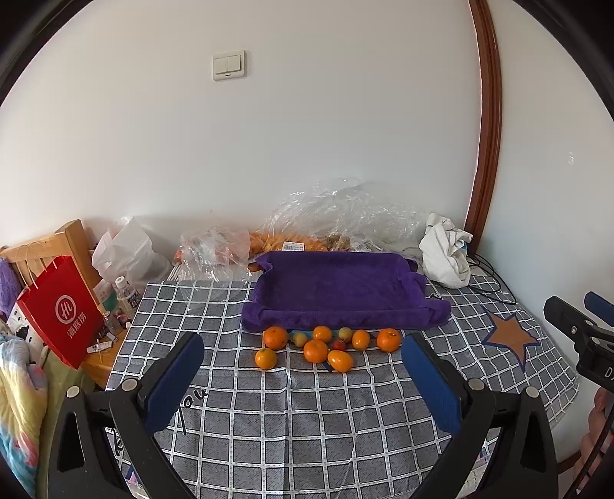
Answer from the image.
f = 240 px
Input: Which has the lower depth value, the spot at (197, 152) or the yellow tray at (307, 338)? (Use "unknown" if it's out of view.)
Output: unknown
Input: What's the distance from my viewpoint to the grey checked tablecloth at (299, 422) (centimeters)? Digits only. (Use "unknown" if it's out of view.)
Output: 26.7
